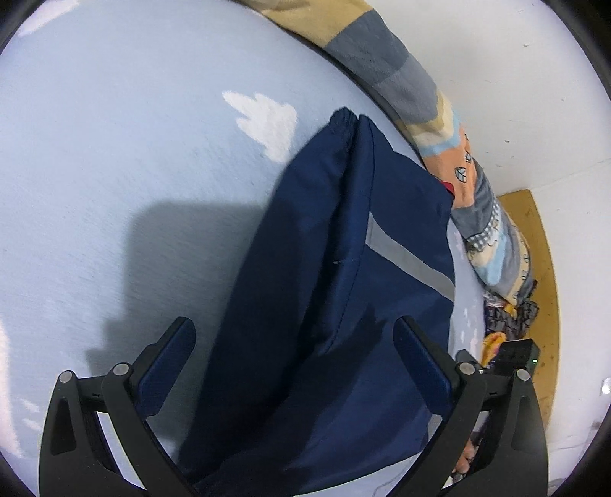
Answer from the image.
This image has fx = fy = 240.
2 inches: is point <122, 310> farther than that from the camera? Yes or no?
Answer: Yes
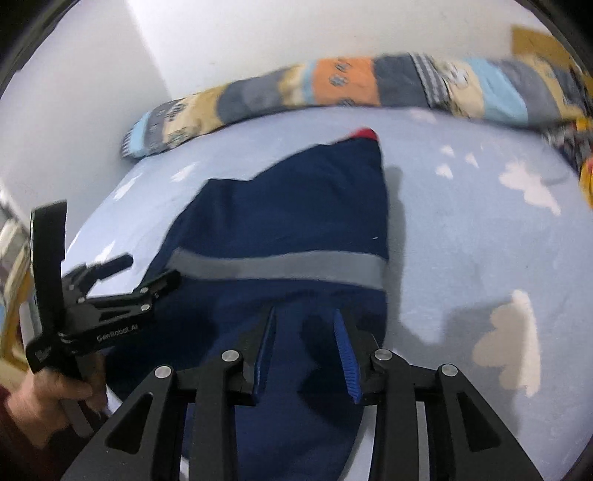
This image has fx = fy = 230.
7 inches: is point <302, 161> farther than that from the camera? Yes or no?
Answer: Yes
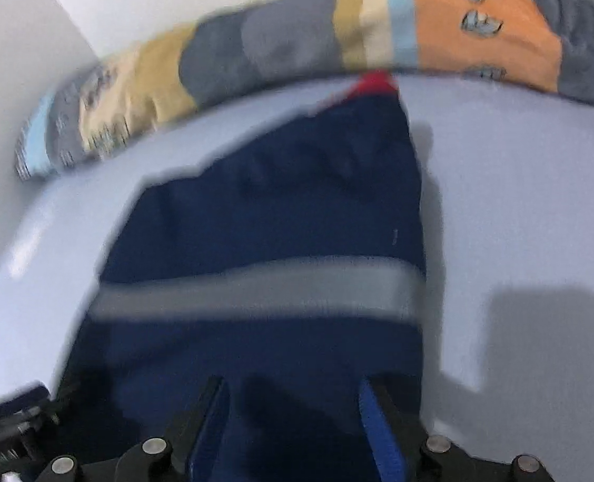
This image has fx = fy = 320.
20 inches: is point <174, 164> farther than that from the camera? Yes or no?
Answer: No
